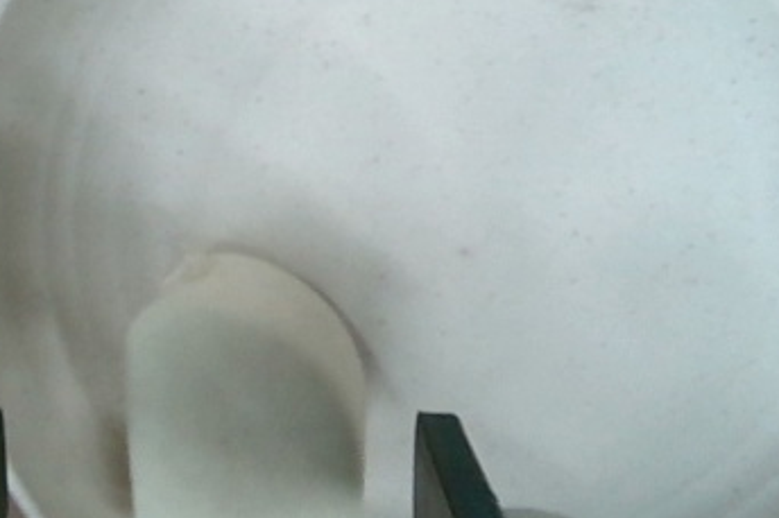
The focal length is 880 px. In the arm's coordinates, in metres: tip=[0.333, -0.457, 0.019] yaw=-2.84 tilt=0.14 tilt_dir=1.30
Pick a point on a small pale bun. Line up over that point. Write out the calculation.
Small pale bun: at (238, 467)
Going straight down, the gripper lands at: (207, 479)
Error right in the image ≈ 0.006 m
Error up in the image ≈ 0.002 m
Image right, in the arm's axes = (cos(yaw), sin(yaw)) = (cos(-2.84), sin(-2.84)) = (-0.955, -0.297)
Image up, in the arm's axes = (-sin(yaw), cos(yaw)) = (0.297, -0.955)
Move = error right * image right + error up * image up = 0.006 * (-0.955, -0.297) + 0.002 * (0.297, -0.955) = (-0.005, -0.004) m
New position = tip + move = (0.333, -0.457) + (-0.005, -0.004) = (0.328, -0.461) m
Distance to move = sqrt((-0.005)^2 + (-0.004)^2) = 0.006 m
Lined up already (within 0.02 m)? 0.006 < 0.02, so yes
